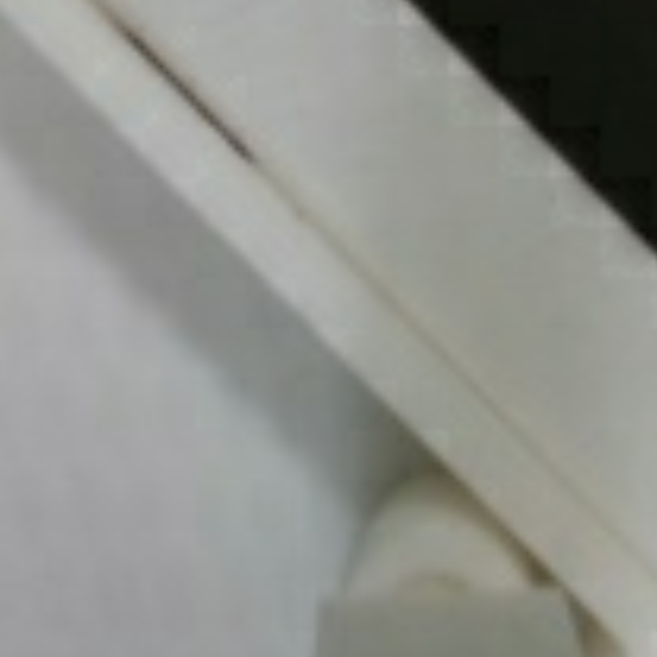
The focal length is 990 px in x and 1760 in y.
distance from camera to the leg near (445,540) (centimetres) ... 14.2
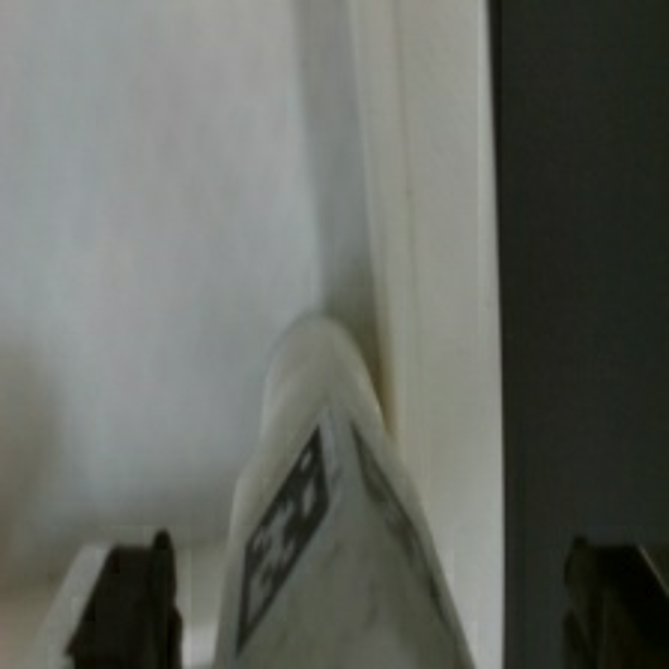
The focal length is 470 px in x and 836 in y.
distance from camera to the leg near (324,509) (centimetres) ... 7.4
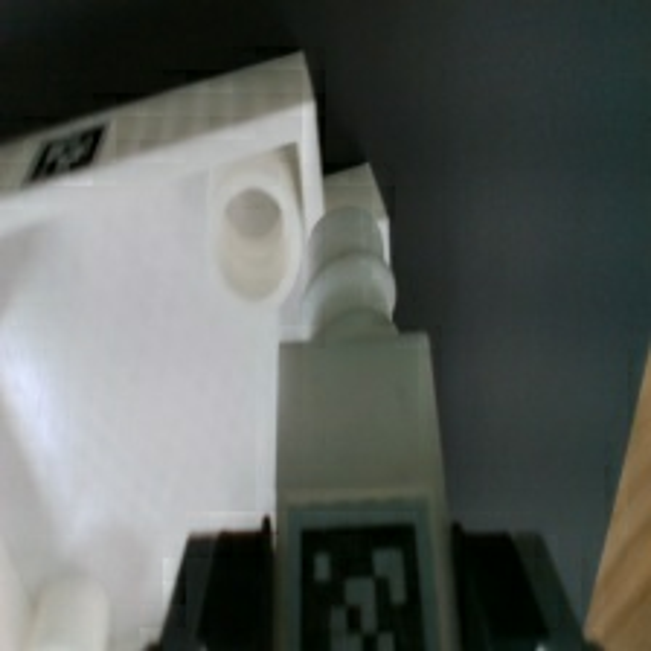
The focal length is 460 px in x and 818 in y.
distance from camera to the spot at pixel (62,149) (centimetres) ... 14.8
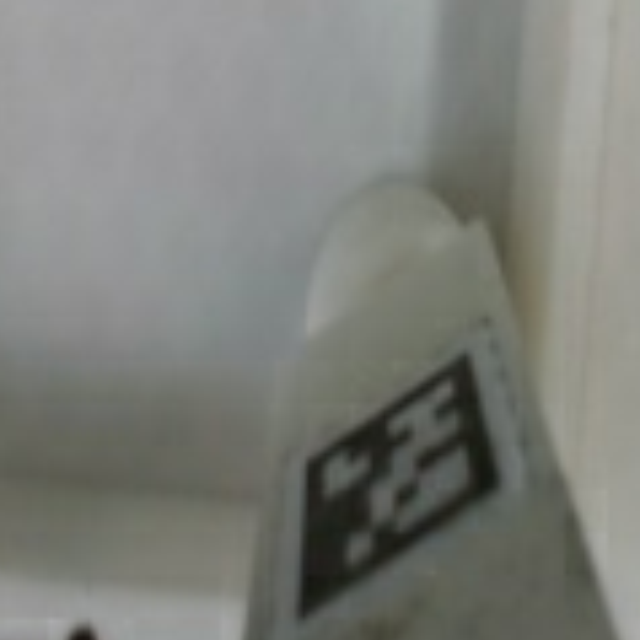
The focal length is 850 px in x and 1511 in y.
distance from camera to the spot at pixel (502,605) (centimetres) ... 7.0
